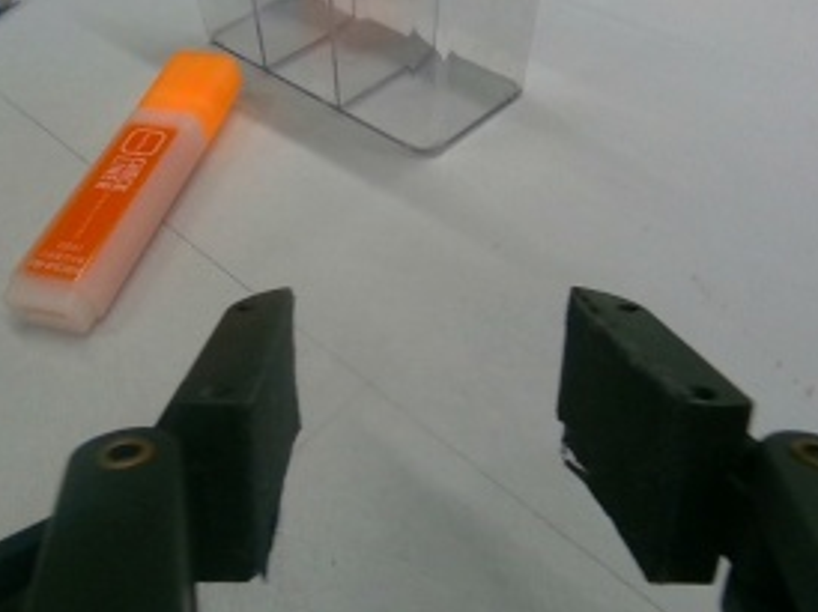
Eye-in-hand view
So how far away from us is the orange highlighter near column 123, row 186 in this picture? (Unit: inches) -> 7.5 in
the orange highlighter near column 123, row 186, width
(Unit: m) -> 0.027 m
